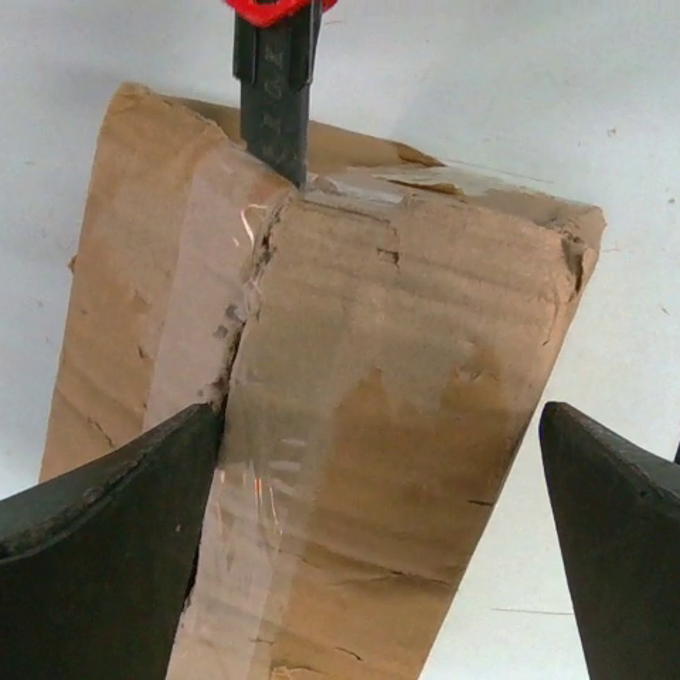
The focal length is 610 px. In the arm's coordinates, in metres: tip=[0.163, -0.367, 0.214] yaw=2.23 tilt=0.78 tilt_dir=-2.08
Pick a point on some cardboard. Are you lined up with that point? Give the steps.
Cardboard: pixel (352, 308)
Where the gripper would land, going straight down: (378, 413)
Gap right in the image ≈ -0.001 m
Gap up in the image ≈ 0.028 m
Image right, in the arm's axes = (cos(yaw), sin(yaw)) = (cos(2.23), sin(2.23)) = (-0.612, 0.790)
Image up, in the arm's axes = (-sin(yaw), cos(yaw)) = (-0.790, -0.612)
Move = gap right × image right + gap up × image up = -0.001 × (-0.612, 0.790) + 0.028 × (-0.790, -0.612) = (-0.022, -0.018) m
Target = tip + move = (0.163, -0.367) + (-0.022, -0.018) = (0.141, -0.385) m
Length of the move = √((-0.022)² + (-0.018)²) = 0.028 m
Lined up (within 0.02 m)? 0.028 ≥ 0.02, so no
